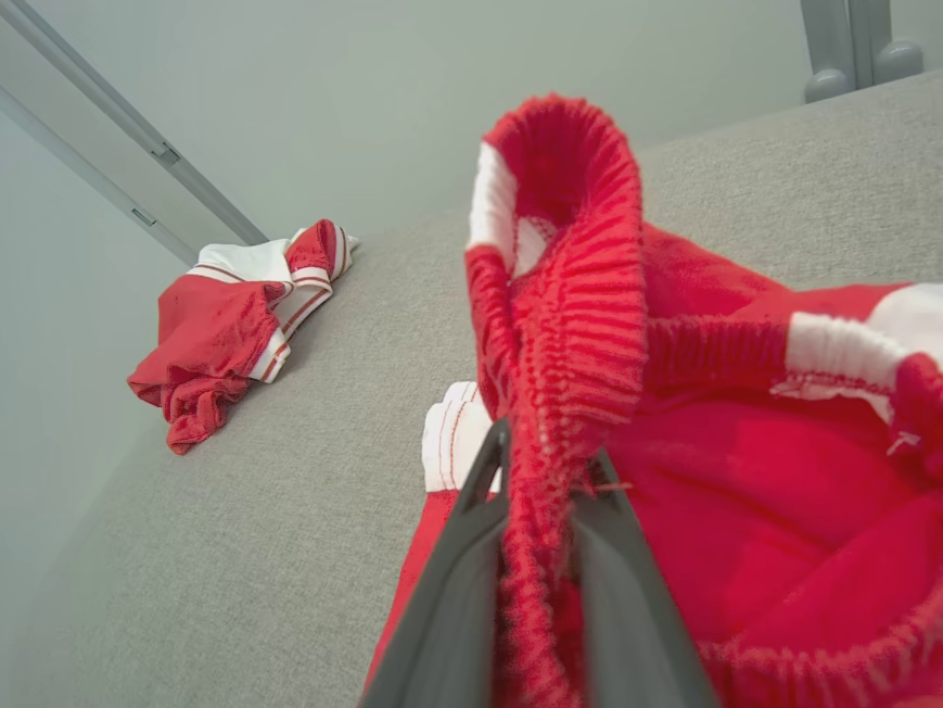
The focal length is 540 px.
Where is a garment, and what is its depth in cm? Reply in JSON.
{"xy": [240, 302], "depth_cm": 36.1}
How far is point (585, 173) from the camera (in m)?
0.10
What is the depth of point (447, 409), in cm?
22.2
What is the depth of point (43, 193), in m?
0.75
